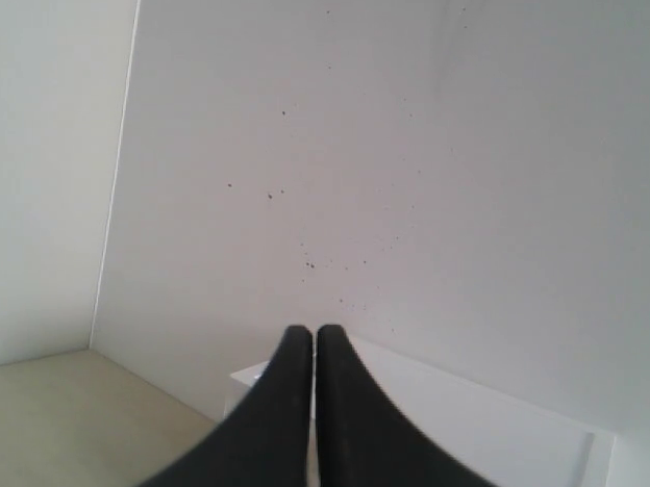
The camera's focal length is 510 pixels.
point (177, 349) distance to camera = 97 cm.
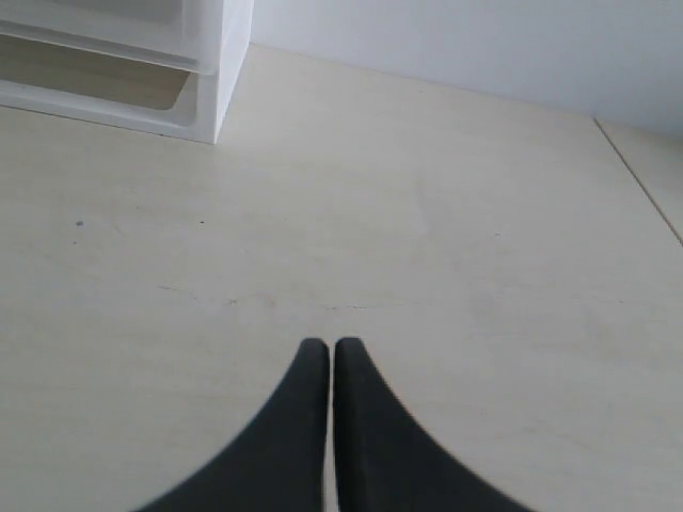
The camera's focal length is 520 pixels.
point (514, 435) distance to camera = 28 cm.
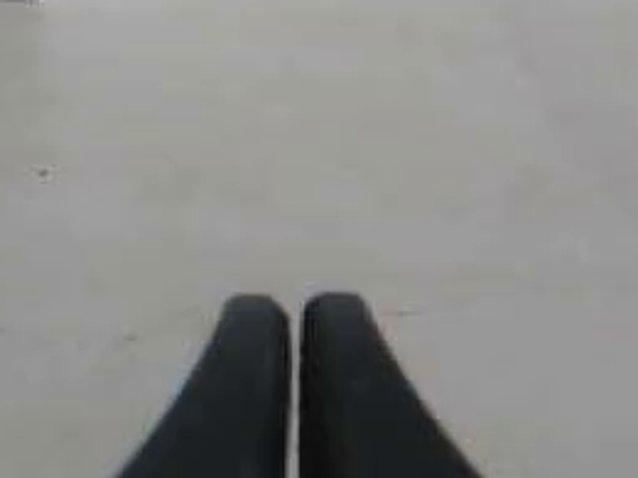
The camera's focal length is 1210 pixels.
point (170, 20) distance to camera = 45 cm.
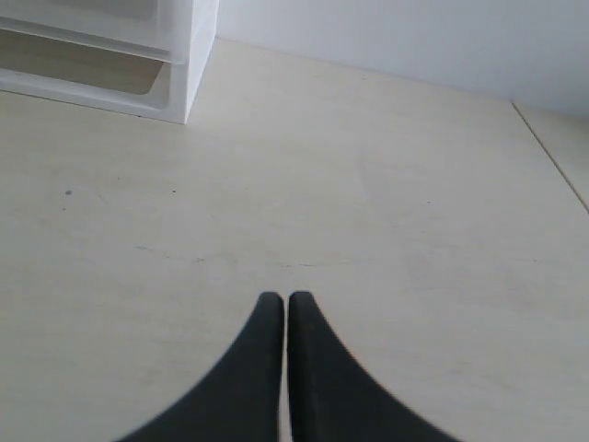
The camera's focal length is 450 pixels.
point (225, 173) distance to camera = 39 cm.
